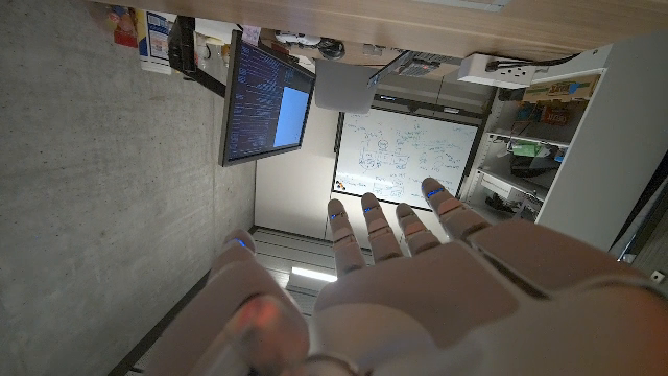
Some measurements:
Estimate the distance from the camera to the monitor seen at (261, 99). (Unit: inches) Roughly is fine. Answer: 33 in
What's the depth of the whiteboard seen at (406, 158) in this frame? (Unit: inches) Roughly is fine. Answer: 84 in
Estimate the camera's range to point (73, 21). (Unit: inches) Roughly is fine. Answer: 33 in
